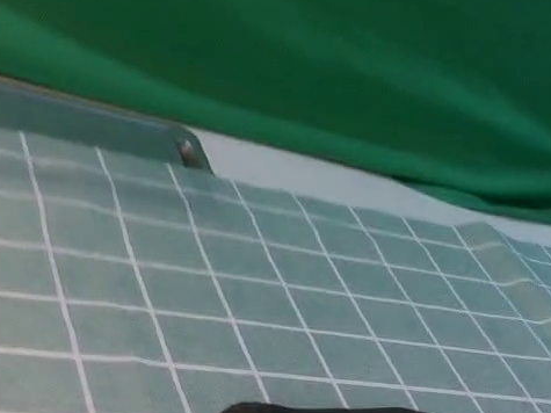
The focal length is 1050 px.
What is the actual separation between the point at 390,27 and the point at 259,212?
166 mm

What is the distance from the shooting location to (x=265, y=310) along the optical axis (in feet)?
2.046

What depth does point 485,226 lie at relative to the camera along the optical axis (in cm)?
84.9

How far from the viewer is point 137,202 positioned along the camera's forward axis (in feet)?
2.207

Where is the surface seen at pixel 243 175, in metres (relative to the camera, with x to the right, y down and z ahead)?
(-0.023, -0.022, 0.758)

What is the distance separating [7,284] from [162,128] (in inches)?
8.30

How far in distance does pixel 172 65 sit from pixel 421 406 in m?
0.284

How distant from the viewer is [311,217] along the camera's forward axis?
749mm

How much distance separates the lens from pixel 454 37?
0.773 metres

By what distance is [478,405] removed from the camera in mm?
623

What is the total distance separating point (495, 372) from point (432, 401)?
0.074 meters

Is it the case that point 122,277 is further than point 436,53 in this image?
No

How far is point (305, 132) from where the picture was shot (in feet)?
2.549

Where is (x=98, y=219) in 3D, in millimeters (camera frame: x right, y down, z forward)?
(-107, 8, 638)

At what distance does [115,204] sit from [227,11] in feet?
0.501

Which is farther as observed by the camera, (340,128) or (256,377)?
(340,128)

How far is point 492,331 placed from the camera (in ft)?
2.319

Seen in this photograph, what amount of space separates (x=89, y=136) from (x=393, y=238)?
0.760ft

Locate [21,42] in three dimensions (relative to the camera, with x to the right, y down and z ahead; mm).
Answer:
(-160, -104, 666)

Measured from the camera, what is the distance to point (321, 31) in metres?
0.734
